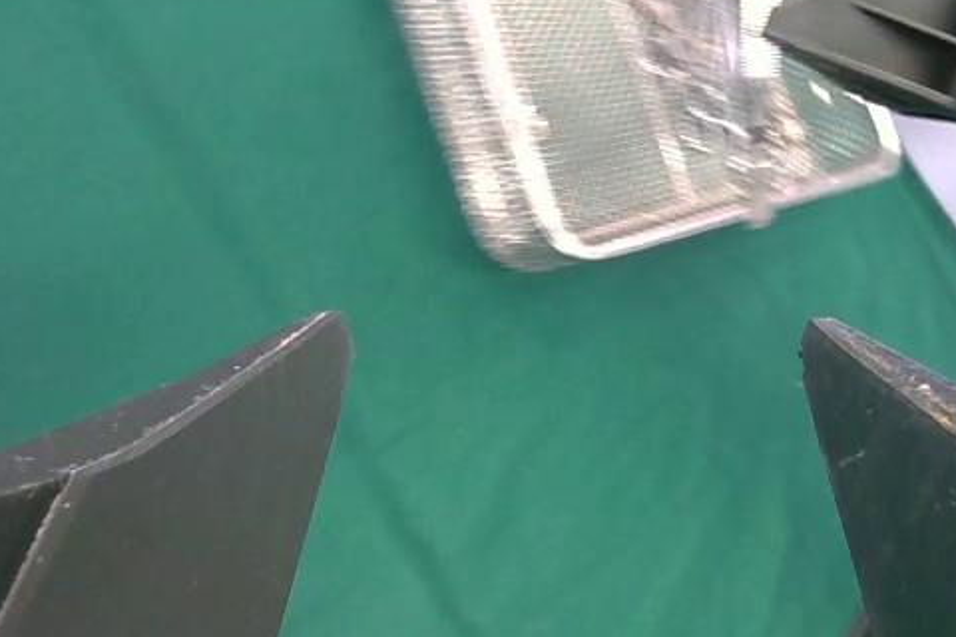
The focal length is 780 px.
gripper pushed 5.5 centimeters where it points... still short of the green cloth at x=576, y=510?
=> Yes.
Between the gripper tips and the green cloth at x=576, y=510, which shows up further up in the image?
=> The gripper tips.
